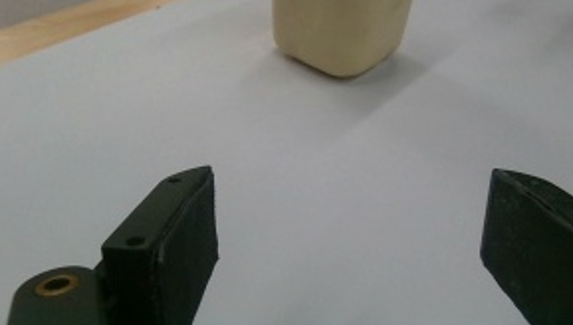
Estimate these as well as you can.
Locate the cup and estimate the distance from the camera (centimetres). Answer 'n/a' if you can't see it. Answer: x=343, y=4, 27.6cm
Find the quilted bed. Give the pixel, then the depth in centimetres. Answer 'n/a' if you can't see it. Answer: n/a
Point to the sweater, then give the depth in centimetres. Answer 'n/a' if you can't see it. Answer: n/a
